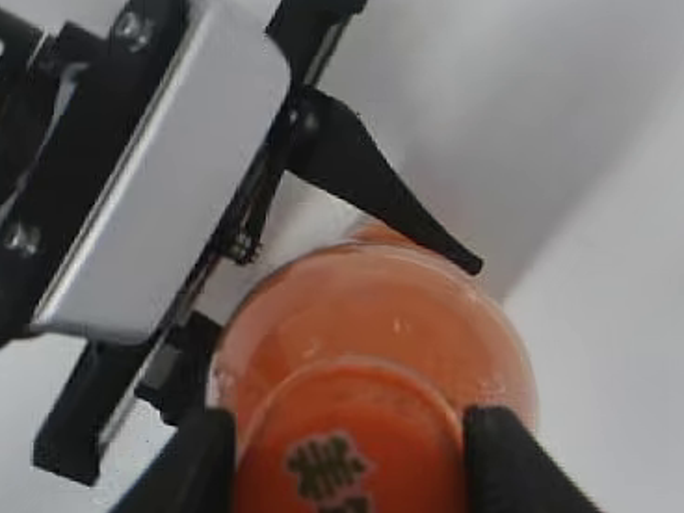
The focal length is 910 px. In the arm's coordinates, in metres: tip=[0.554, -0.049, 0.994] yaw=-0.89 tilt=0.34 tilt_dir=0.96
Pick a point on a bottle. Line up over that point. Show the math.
Bottle: at (350, 365)
Spot straight below the gripper: (352, 480)
Gap right in the image ≈ 0.000 m
Gap up in the image ≈ 0.016 m
Image right, in the arm's axes = (cos(yaw), sin(yaw)) = (cos(-0.89), sin(-0.89)) = (0.629, -0.777)
Image up, in the arm's axes = (-sin(yaw), cos(yaw)) = (0.777, 0.629)
Move = gap right × image right + gap up × image up = 0.000 × (0.629, -0.777) + 0.016 × (0.777, 0.629) = (0.012, 0.010) m
Goal = tip + move = (0.554, -0.049) + (0.012, 0.010) = (0.566, -0.039) m
Distance to move = √(0.012² + 0.010²) = 0.016 m
Lined up before the move (within 0.02 m)? 0.016 < 0.02, so yes
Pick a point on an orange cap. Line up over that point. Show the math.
Orange cap: at (350, 500)
Spot straight below the gripper: (352, 480)
Gap right in the image ≈ 0.001 m
Gap up in the image ≈ 0.003 m
Image right, in the arm's axes = (cos(yaw), sin(yaw)) = (cos(-0.89), sin(-0.89)) = (0.629, -0.777)
Image up, in the arm's axes = (-sin(yaw), cos(yaw)) = (0.777, 0.629)
Move = gap right × image right + gap up × image up = 0.001 × (0.629, -0.777) + 0.003 × (0.777, 0.629) = (0.003, 0.001) m
Goal = tip + move = (0.554, -0.049) + (0.003, 0.001) = (0.557, -0.048) m
Distance to move = √(0.003² + 0.001²) = 0.003 m
Lined up before the move (within 0.02 m)? 0.003 < 0.02, so yes
